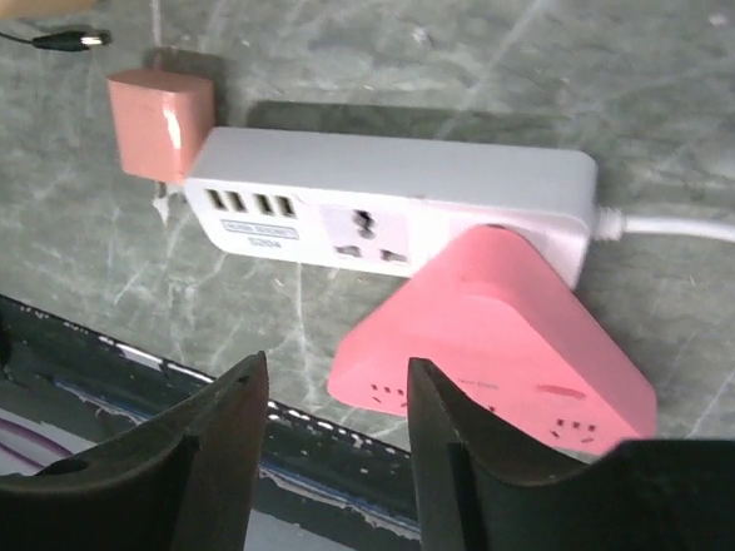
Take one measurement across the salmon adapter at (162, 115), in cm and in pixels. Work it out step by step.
Actual span ~ 5.0 cm
Endpoints: (162, 69), (162, 183)
Span in the image = 183 - 69 = 114 px
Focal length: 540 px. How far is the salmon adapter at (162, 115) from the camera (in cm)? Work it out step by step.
Depth = focal length * actual span / span in the image = 540 * 5.0 / 114 = 23.7 cm
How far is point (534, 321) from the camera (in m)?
0.185
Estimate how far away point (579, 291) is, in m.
0.241
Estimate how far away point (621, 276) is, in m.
0.231
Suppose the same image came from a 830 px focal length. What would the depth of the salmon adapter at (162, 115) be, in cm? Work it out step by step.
Depth = focal length * actual span / span in the image = 830 * 5.0 / 114 = 36.4 cm
